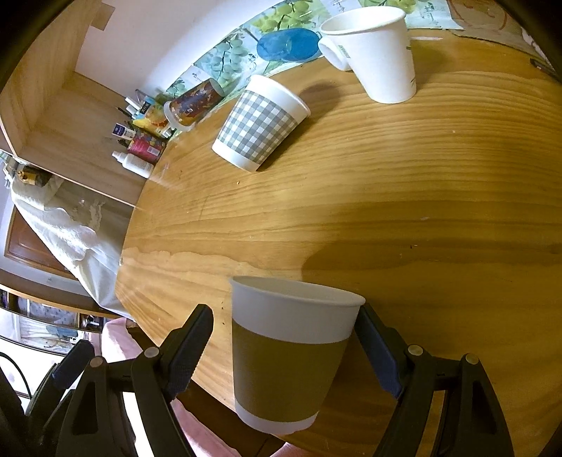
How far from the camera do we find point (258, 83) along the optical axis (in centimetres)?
14.9

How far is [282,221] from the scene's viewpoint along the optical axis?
18.2cm

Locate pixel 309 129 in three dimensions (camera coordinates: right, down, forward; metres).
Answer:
(0.025, -0.119, 0.194)

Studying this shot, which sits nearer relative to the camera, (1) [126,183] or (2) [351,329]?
(2) [351,329]

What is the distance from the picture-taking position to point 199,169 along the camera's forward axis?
304mm

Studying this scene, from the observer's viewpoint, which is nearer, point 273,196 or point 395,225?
point 395,225

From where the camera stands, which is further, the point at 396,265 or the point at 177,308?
the point at 177,308

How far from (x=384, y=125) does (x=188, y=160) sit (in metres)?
0.328

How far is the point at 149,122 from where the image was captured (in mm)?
421

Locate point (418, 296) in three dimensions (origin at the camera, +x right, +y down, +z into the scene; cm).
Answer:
(8.0, 2.9, 10.9)

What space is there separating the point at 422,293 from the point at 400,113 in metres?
0.149

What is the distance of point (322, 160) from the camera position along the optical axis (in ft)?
0.574

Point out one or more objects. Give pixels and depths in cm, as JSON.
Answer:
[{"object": "checked cup", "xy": [260, 123], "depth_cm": 16.5}, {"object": "upright cup", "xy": [289, 351], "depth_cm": 8.2}]

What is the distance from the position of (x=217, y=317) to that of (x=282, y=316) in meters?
0.138

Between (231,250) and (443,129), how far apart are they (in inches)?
8.70

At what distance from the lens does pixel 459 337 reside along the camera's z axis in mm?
87

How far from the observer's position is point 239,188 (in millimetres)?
228

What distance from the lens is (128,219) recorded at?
569mm
